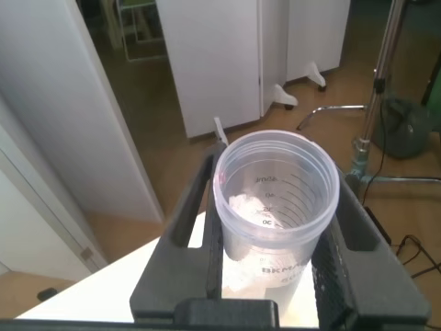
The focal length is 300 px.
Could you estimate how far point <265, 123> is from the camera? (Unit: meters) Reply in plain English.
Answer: Approximately 1.60 m.
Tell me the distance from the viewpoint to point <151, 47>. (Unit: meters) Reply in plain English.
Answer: I'd say 2.37 m.
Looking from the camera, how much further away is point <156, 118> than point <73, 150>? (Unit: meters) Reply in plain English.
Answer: Just about 0.73 m.
